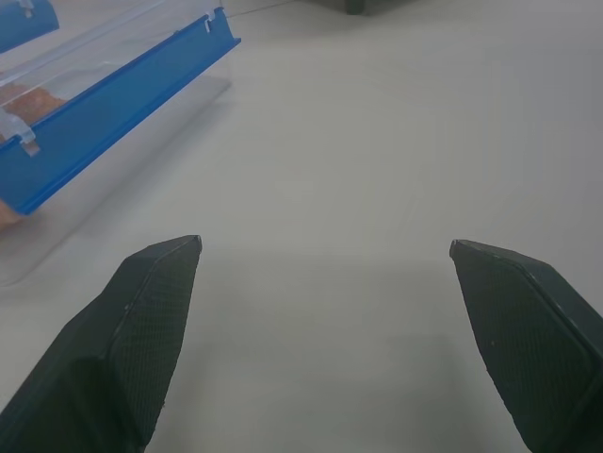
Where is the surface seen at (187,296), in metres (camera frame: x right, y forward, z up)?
(-0.027, 0.089, -0.017)

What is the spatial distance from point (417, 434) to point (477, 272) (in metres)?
0.043

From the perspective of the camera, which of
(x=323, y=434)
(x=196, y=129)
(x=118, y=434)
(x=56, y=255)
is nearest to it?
(x=118, y=434)

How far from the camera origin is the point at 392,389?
0.102 meters

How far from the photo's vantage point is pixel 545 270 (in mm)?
72

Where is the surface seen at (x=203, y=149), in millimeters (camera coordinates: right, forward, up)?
(-54, 206, 43)

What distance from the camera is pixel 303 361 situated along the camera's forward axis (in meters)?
0.113

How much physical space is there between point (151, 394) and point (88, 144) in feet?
0.423

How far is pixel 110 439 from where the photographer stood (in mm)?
62

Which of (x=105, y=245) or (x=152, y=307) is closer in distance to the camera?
(x=152, y=307)

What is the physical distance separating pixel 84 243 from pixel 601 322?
0.589 ft

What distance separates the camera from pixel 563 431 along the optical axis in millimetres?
61

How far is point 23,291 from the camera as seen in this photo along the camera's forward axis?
14.9 centimetres

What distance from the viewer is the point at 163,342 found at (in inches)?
2.91

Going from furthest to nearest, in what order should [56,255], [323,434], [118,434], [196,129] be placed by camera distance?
[196,129]
[56,255]
[323,434]
[118,434]

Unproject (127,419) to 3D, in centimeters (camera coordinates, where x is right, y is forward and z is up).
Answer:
(-3.0, 6.2, -3.3)

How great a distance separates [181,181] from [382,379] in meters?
0.136

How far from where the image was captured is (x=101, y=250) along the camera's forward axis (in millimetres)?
160

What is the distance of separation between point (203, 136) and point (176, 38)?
5.2 cm

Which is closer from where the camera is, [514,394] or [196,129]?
[514,394]

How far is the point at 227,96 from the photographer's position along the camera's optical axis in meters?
0.245

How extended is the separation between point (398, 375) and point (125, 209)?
0.142 meters
